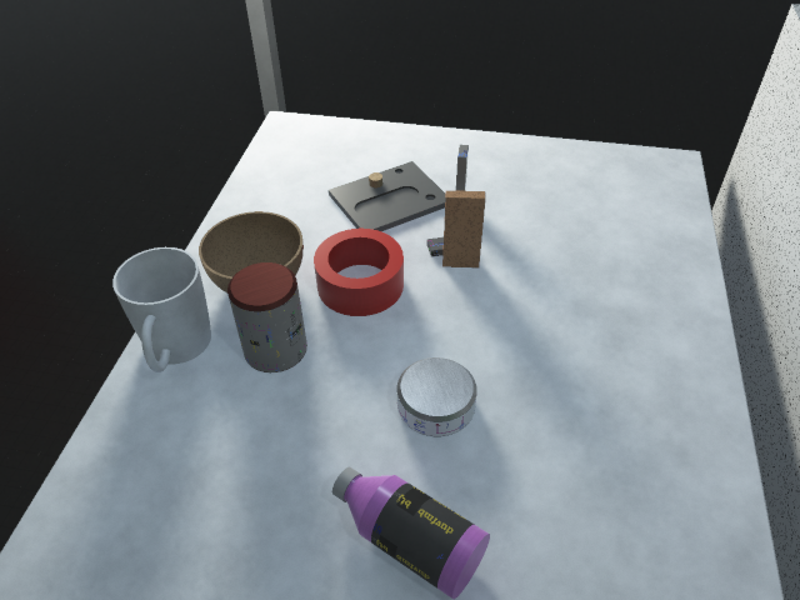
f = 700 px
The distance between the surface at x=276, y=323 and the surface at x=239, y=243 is 0.21 meters.
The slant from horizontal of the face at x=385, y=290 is 90°.
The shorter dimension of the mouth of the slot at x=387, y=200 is 0.04 meters.
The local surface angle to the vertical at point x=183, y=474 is 90°.
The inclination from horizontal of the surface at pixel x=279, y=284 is 0°.
